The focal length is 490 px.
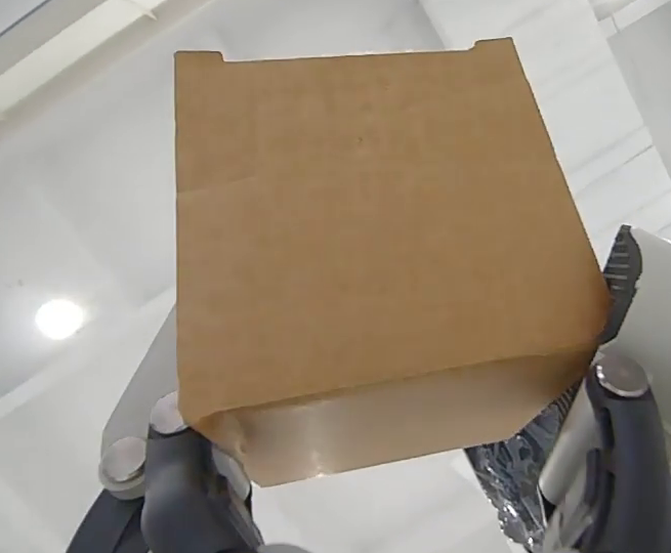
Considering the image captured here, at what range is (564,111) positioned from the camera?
11.549 ft

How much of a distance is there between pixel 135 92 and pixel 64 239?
116.8 centimetres

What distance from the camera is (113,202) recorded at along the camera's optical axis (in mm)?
3858

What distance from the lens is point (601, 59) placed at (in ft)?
11.192

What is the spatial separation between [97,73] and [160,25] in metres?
0.528

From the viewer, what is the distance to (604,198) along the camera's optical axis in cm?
360.8

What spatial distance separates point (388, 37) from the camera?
3851 millimetres

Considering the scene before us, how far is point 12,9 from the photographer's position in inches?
142.19

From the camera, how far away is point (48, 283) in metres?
3.976

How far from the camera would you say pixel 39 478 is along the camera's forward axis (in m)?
4.316

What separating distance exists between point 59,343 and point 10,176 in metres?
1.246

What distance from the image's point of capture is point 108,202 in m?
3.861

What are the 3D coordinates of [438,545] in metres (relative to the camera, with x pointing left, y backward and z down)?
(-0.995, -4.915, 2.746)

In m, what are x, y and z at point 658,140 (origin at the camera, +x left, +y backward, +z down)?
(-2.622, -3.625, -1.132)

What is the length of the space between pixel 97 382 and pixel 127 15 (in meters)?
2.629

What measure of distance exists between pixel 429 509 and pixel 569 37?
446.9 centimetres

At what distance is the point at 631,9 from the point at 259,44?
296.9 centimetres

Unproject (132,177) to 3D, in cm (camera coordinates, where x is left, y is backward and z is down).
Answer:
(145.5, -381.8, -70.8)
